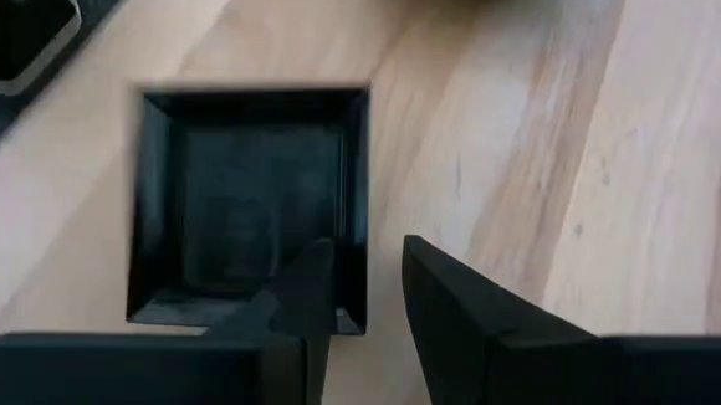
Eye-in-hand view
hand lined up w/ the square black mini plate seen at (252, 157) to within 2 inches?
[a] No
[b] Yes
b
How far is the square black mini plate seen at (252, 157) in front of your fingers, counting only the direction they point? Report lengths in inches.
1.0 inches
